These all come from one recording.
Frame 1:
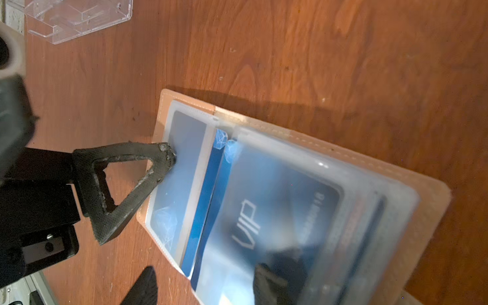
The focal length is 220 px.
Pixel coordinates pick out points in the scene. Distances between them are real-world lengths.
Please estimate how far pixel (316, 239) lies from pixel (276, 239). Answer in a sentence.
From pixel (316, 239) to pixel (276, 239) it is 1.7 cm.
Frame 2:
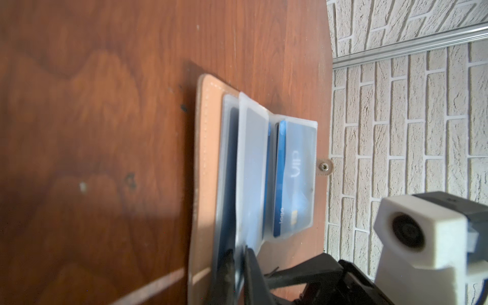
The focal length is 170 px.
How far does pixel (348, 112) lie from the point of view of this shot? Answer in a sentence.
The camera sees pixel (348, 112) at a depth of 70.0 cm.
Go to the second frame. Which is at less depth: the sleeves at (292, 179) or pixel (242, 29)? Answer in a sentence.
Of the two, the sleeves at (292, 179) and pixel (242, 29), the one nearest the camera is pixel (242, 29).
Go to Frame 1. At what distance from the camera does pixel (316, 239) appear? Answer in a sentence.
Relative to the camera, pixel (316, 239) sits at a depth of 9.5 cm.
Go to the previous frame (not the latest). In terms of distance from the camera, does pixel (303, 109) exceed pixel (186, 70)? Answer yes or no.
No
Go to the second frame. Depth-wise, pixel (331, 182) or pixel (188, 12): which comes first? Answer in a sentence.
The nearer to the camera, of pixel (331, 182) and pixel (188, 12), is pixel (188, 12).
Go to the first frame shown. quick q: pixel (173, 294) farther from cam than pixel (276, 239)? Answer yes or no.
Yes
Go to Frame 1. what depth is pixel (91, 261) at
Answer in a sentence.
Looking through the camera, pixel (91, 261) is about 23.4 cm away.
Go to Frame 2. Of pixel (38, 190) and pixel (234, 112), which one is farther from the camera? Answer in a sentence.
In terms of distance to the camera, between pixel (234, 112) and pixel (38, 190) the larger belongs to pixel (234, 112).
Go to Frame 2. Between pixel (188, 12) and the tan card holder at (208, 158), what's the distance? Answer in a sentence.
The actual distance between pixel (188, 12) and the tan card holder at (208, 158) is close to 6.3 cm.
